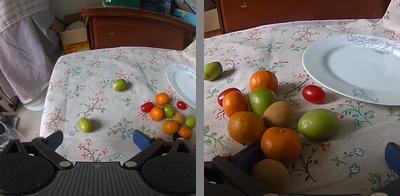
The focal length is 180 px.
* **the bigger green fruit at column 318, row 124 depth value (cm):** 14.9
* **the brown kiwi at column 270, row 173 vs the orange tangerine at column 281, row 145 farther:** orange tangerine
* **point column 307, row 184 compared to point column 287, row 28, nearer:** point column 307, row 184
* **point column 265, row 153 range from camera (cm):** 13.1
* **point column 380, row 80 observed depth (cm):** 22.2
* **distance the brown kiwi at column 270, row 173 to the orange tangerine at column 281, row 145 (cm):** 3.0
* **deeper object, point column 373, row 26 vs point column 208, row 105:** point column 373, row 26
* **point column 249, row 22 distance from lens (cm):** 40.4
